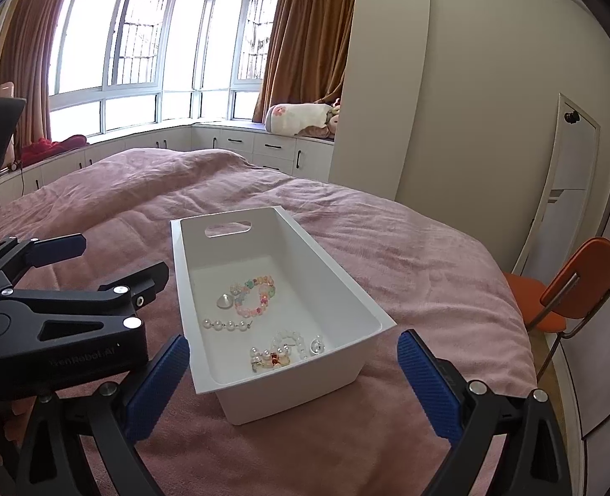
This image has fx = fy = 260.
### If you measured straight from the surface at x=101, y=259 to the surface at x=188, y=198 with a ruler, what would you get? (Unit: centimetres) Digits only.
28.7

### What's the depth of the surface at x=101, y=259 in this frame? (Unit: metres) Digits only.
0.361

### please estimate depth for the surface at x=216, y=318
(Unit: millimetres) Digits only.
335

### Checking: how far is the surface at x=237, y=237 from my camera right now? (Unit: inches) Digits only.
16.9

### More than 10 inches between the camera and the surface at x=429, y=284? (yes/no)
Yes.

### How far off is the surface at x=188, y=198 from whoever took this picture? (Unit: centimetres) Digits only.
59.7

